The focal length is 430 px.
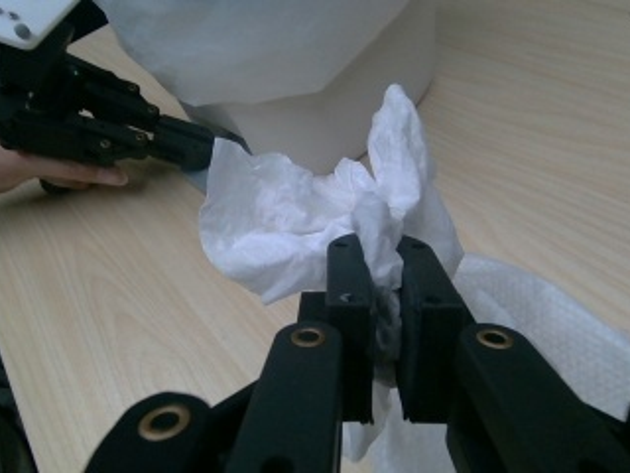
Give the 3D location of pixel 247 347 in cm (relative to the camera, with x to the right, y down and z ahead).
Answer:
(-3.7, 6.0, 23.3)

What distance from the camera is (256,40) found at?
7.86 inches

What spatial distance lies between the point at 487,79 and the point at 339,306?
0.31 metres

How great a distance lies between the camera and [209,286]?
0.872 feet

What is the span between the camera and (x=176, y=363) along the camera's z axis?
0.24m

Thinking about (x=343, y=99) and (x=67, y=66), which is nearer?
(x=343, y=99)

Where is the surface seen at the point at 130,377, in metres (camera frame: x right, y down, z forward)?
(-0.101, 0.078, 0.240)

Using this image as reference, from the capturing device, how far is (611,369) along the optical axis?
175mm

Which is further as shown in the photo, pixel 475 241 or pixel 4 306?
pixel 4 306

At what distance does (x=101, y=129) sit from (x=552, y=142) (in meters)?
0.29

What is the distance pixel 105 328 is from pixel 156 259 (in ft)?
0.17

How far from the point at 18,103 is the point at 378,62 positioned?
219 mm

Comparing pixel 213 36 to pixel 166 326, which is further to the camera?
pixel 166 326

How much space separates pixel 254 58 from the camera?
0.21m

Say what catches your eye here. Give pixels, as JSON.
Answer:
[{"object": "crumpled white tissue", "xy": [310, 215]}]

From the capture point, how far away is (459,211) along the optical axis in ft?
0.83

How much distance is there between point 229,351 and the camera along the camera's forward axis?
0.769ft

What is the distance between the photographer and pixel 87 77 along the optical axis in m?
0.29
